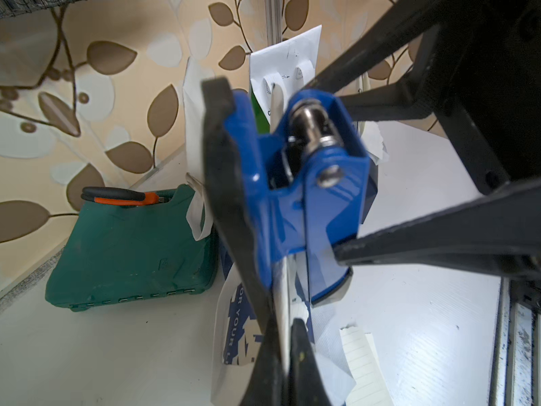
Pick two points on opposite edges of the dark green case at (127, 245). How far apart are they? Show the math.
Actual span ≈ 15.9 cm
Edge pixels: (122, 207), (135, 300)
Apparent span = √((135 − 122)² + (300 − 207)²) = 94 px
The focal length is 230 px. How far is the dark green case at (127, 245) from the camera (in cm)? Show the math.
Distance = focal length × actual span ÷ apparent span = 230 × 15.9 ÷ 94 = 38.9 cm
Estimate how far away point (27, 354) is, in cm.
33.7
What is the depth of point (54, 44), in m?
0.344
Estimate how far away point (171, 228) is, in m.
0.385
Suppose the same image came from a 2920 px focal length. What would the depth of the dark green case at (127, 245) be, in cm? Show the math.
Distance = focal length × actual span ÷ apparent span = 2920 × 15.9 ÷ 94 = 493.9 cm
